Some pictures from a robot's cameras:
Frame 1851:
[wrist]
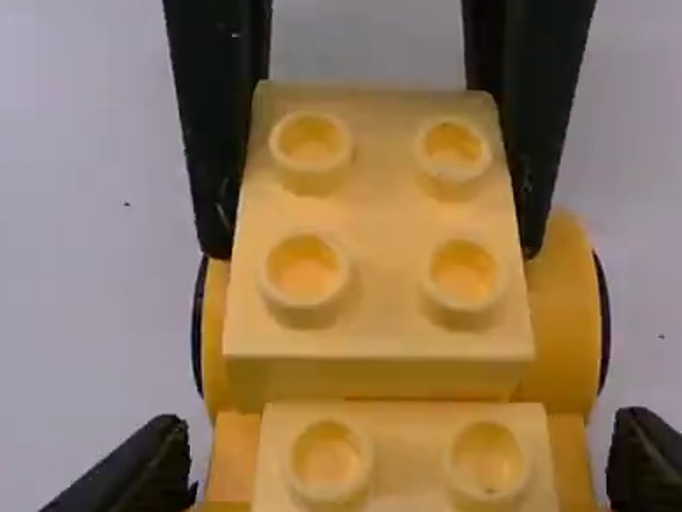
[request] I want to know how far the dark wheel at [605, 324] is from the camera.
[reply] approximately 10.2 centimeters
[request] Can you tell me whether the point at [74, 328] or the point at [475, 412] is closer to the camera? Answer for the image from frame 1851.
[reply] the point at [475, 412]
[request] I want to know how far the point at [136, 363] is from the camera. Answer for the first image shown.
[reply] approximately 12.7 centimeters
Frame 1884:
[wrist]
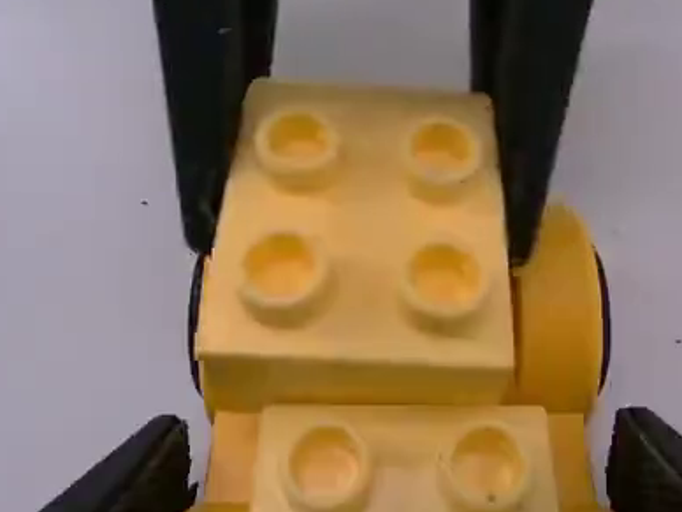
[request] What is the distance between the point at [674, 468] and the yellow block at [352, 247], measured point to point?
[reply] approximately 4.3 centimeters
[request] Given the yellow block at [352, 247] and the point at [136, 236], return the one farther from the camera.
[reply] the point at [136, 236]
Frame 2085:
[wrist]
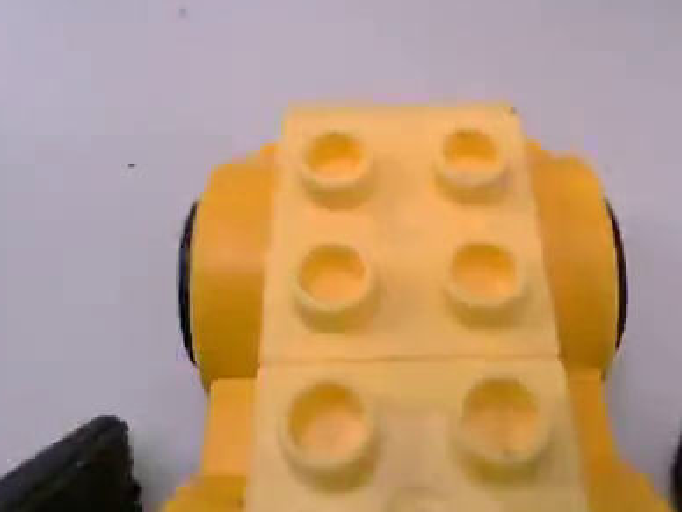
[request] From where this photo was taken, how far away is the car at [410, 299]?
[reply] approximately 7.6 centimeters
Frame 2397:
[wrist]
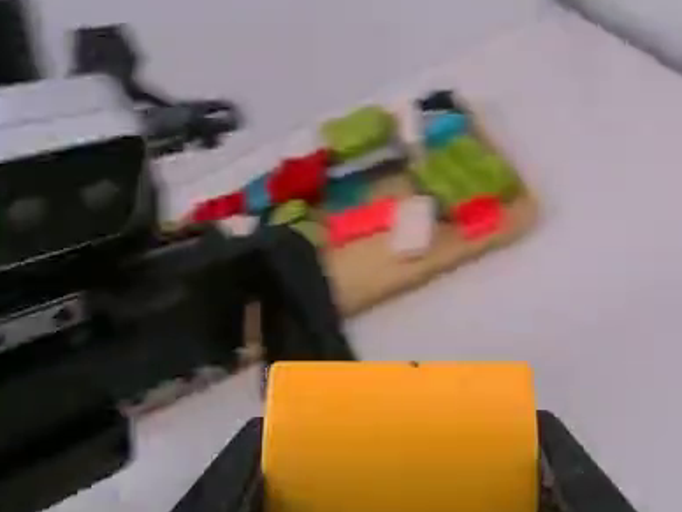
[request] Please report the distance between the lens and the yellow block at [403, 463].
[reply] approximately 8.0 centimeters
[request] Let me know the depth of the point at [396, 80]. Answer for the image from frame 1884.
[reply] approximately 16.4 centimeters
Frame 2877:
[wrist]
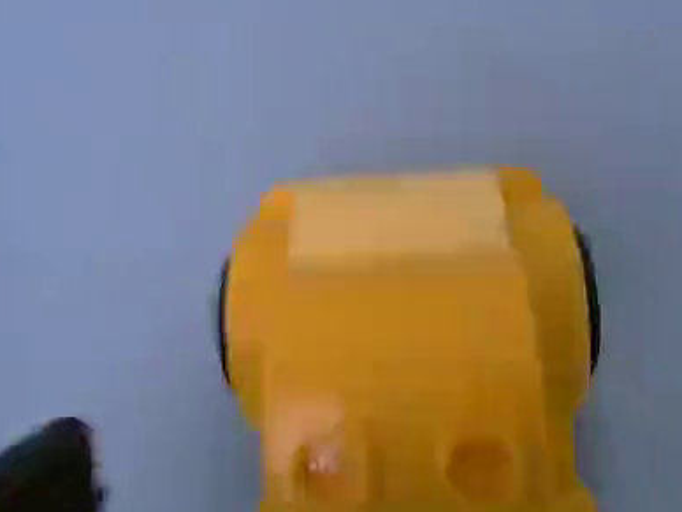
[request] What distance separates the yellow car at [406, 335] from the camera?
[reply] approximately 8.2 centimeters
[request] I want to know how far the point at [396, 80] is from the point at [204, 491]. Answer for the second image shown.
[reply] approximately 11.4 centimeters
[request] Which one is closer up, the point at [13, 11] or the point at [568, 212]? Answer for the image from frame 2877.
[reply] the point at [568, 212]
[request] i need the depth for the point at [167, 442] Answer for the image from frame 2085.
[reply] approximately 11.1 centimeters
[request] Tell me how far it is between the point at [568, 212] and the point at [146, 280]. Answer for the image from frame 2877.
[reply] approximately 8.8 centimeters
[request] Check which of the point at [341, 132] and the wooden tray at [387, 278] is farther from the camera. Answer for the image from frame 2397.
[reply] the point at [341, 132]
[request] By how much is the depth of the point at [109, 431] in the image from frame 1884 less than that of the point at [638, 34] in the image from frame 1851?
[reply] 5.3 centimeters
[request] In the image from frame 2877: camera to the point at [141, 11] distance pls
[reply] approximately 15.4 centimeters
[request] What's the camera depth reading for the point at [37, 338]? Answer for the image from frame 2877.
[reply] approximately 14.9 centimeters
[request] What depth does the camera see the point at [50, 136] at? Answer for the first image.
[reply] approximately 16.0 centimeters
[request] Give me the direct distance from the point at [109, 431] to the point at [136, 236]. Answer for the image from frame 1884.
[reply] approximately 4.0 centimeters
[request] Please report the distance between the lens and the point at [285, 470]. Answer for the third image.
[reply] approximately 6.6 centimeters
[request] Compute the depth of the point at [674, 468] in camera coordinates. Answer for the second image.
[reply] approximately 7.4 centimeters
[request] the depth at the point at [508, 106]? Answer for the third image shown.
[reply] approximately 8.7 centimeters
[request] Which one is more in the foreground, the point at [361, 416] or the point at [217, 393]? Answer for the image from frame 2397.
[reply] the point at [361, 416]
